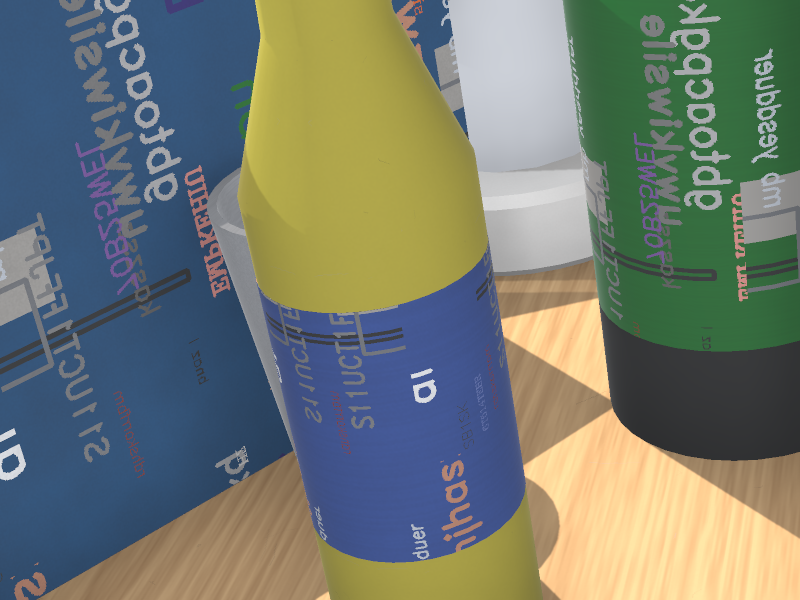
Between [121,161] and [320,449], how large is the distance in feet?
0.390

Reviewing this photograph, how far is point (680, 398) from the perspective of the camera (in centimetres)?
49.6

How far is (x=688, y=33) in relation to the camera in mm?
435

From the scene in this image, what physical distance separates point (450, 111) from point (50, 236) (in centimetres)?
13.8

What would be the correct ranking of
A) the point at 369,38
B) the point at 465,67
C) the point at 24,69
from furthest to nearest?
the point at 465,67
the point at 24,69
the point at 369,38

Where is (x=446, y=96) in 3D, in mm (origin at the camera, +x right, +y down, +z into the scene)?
(16, -70, 546)

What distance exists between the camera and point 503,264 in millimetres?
627

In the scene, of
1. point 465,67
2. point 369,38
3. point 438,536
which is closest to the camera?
point 369,38

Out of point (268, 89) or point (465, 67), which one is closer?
point (268, 89)

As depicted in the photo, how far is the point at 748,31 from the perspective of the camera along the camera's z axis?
0.433 m

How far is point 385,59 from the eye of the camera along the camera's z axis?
0.369m

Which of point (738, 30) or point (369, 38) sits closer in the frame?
point (369, 38)

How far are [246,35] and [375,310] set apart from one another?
142 millimetres

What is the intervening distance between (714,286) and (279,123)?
0.528ft

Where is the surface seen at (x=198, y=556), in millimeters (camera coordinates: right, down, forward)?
(-63, 81, 501)

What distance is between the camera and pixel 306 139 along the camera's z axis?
0.369m

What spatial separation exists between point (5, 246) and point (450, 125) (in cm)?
14.6

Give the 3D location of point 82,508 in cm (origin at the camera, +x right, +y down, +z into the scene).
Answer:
(-9.9, 6.5, 49.6)

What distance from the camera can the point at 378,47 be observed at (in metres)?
0.368

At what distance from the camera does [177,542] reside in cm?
51.0

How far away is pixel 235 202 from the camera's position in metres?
0.490

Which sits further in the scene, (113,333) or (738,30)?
(113,333)

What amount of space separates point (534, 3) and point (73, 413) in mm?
244
